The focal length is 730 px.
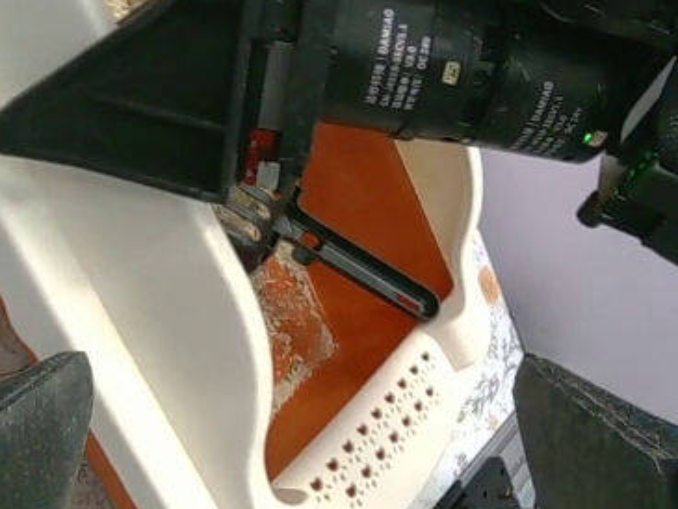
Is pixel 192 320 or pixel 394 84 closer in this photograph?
pixel 394 84

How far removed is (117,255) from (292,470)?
0.148 meters

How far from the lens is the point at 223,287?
257mm

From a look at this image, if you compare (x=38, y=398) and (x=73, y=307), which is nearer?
(x=38, y=398)

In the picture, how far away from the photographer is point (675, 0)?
207 millimetres

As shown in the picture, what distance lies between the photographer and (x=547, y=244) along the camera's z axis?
797 millimetres

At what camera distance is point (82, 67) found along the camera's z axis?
21.8 cm

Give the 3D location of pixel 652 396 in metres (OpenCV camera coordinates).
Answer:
(0.339, 0.154, 0.792)

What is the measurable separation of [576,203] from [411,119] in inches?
22.56

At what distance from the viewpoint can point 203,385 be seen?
0.895ft

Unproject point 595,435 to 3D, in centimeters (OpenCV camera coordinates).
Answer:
(3.9, 2.7, 11.1)

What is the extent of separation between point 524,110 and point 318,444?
0.675ft

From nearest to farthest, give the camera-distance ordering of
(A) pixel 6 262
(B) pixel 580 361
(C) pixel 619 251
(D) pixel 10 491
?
(D) pixel 10 491 < (A) pixel 6 262 < (C) pixel 619 251 < (B) pixel 580 361

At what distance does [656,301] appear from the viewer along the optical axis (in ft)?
2.487

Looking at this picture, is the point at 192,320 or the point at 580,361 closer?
the point at 192,320

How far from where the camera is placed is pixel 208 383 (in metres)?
0.272

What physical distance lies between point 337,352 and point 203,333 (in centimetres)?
26.8

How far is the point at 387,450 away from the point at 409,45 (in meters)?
0.234

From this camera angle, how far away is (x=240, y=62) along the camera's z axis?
0.211 metres

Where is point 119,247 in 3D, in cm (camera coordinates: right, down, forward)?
(-8.0, -0.2, 26.2)

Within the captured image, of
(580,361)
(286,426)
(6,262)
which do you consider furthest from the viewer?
(580,361)

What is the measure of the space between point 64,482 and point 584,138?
19.3 centimetres

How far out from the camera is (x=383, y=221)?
1.604 ft
